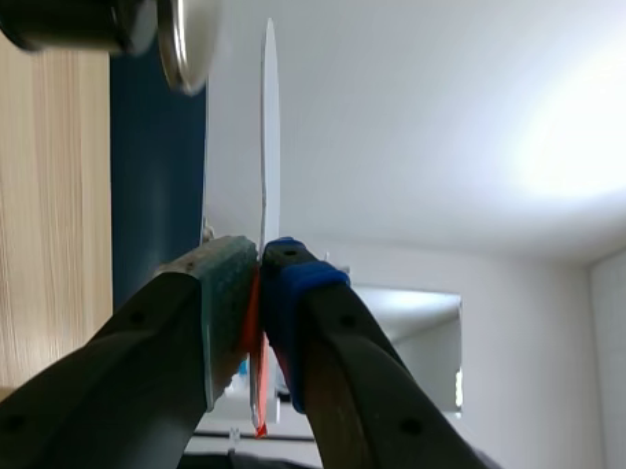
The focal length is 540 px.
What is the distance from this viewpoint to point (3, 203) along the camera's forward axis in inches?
12.77

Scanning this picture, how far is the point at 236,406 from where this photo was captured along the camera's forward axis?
2233mm

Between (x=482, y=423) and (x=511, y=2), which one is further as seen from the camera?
(x=482, y=423)

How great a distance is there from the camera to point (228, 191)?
2279 millimetres

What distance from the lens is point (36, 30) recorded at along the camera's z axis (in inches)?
4.34

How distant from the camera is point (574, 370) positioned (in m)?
2.576

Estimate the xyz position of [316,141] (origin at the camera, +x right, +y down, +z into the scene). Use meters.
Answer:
(0.012, -0.317, 1.854)

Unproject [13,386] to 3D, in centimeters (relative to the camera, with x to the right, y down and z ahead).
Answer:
(-20.1, 10.2, 35.3)

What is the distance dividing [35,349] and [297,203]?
196.9cm

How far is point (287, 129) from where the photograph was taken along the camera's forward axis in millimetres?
1793

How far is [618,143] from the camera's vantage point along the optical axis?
169.8cm

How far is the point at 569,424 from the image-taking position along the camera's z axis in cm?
249.5

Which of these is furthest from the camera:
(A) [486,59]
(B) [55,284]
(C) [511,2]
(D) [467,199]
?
(D) [467,199]

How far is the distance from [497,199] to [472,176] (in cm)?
22.3

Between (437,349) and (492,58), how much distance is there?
1670mm

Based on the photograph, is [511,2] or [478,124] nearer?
[511,2]

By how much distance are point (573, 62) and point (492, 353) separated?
160.2 centimetres
